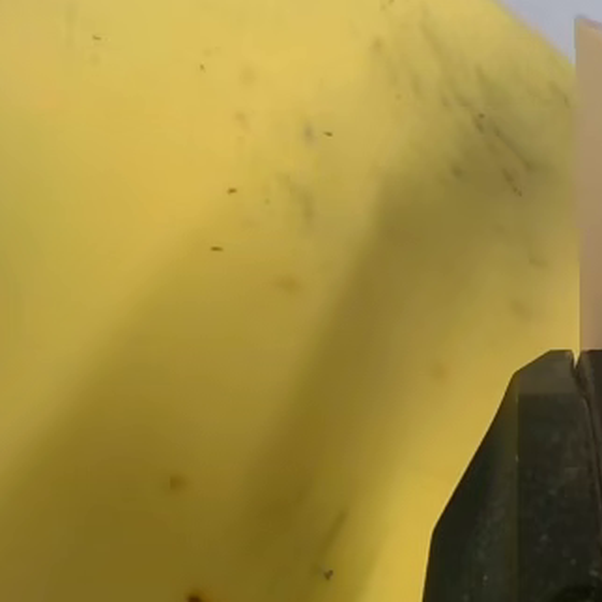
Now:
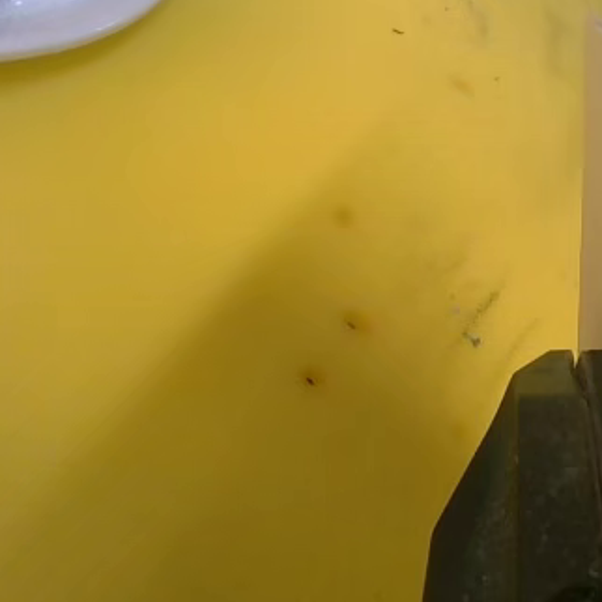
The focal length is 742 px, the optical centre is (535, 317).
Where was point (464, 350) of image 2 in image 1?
[317, 585]
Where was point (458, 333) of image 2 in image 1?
[310, 569]
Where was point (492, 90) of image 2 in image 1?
[323, 280]
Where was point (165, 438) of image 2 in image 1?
out of view
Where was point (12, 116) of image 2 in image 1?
out of view
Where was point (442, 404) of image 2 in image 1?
out of view
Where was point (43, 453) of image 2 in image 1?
out of view
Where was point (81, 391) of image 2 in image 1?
out of view
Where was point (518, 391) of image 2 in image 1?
on the gripper
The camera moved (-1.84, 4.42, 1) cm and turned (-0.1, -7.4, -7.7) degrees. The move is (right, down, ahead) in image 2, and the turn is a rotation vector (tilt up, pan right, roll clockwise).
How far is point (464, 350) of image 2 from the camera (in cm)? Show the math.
Same point in image 1: (317, 585)
Lens distortion: small
Corrected for the turn = (317, 585) rotated by (0.1, 7.4, 7.7) degrees = (385, 551)
Disparity in y = 551 − 350 = 201 px
Pixels from centre = 551 − 317 = 234 px
Depth = (focal length × move down − pixels from centre × move ahead) ÷ disparity = (742 × 4.42 − 234 × 1) ÷ 201 = (3279.64 − 234) ÷ 201 = 3045.64 ÷ 201 = 15.2 cm
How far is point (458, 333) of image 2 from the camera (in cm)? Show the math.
Same point in image 1: (310, 569)
Lens distortion: small
Corrected for the turn = (310, 569) rotated by (0.1, 7.4, 7.7) degrees = (381, 534)
Disparity in y = 534 − 333 = 201 px
Pixels from centre = 534 − 317 = 217 px
Depth = (focal length × move down − pixels from centre × move ahead) ÷ disparity = (742 × 4.42 − 217 × 1) ÷ 201 = (3279.64 − 217) ÷ 201 = 3062.64 ÷ 201 = 15.2 cm
